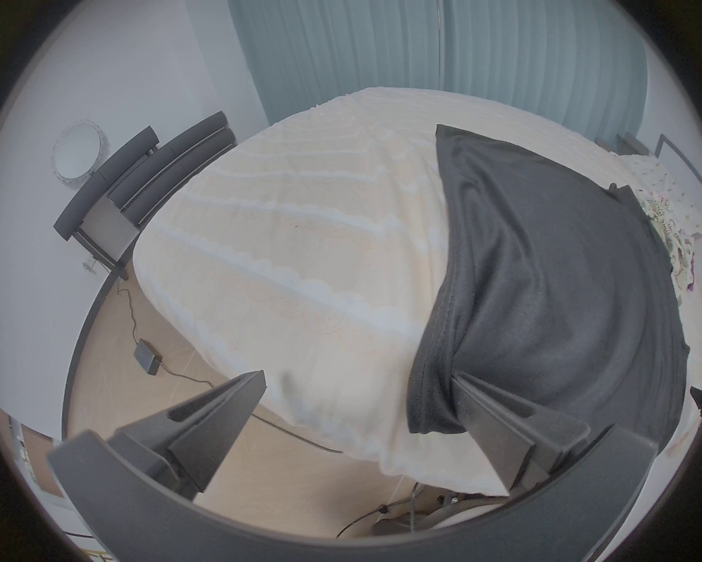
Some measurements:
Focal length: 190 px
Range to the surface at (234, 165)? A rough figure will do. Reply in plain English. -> About 299 millimetres.
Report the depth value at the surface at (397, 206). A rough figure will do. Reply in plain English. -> The camera is 168 millimetres from the surface at (397, 206).
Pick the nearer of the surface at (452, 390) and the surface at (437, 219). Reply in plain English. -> The surface at (452, 390) is closer to the camera.
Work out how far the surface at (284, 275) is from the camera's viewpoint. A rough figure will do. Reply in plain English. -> Maybe 149 millimetres.
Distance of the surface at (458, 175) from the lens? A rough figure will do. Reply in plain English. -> Depth: 182 millimetres.
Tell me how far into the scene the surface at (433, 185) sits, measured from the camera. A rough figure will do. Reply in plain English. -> About 178 millimetres.
